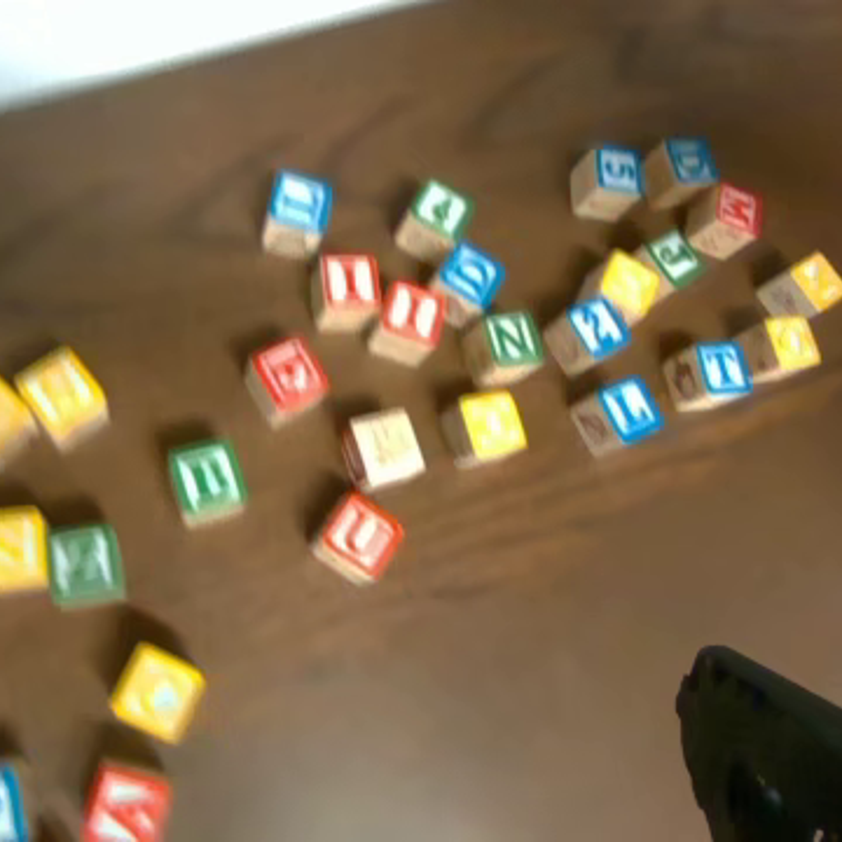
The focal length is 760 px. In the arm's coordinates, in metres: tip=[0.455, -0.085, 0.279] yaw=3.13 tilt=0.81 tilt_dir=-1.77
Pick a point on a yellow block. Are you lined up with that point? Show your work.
Yellow block: pixel (5, 529)
Spot straight below the gripper: (194, 683)
Error right in the image: about -0.086 m
Error up in the image: about 0.063 m
Image right, in the arm's axes = (cos(yaw), sin(yaw)) = (cos(3.13), sin(3.13)) = (-1.000, 0.012)
Image up, in the arm's axes = (-sin(yaw), cos(yaw)) = (-0.012, -1.000)
Move = error right * image right + error up * image up = -0.086 * (-1.000, 0.012) + 0.063 * (-0.012, -1.000) = (0.085, -0.064) m
Goal = tip + move = (0.455, -0.085) + (0.085, -0.064) = (0.540, -0.149) m
Distance to move = sqrt(0.085^2 + (-0.064)^2) = 0.106 m
Lined up (within 0.02 m)? 0.106 >= 0.02, so no
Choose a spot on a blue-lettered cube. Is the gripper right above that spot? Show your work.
Blue-lettered cube: pixel (609, 171)
Spot straight below the gripper: (194, 683)
Error right in the image: about 0.228 m
Error up in the image: about 0.291 m
Image right, in the arm's axes = (cos(yaw), sin(yaw)) = (cos(3.13), sin(3.13)) = (-1.000, 0.012)
Image up, in the arm's axes = (-sin(yaw), cos(yaw)) = (-0.012, -1.000)
Move = error right * image right + error up * image up = 0.228 * (-1.000, 0.012) + 0.291 * (-0.012, -1.000) = (-0.231, -0.288) m
Goal = tip + move = (0.455, -0.085) + (-0.231, -0.288) = (0.224, -0.373) m
Distance to move = sqrt((-0.231)^2 + (-0.288)^2) = 0.369 m
Lined up (within 0.02 m)? 0.369 >= 0.02, so no
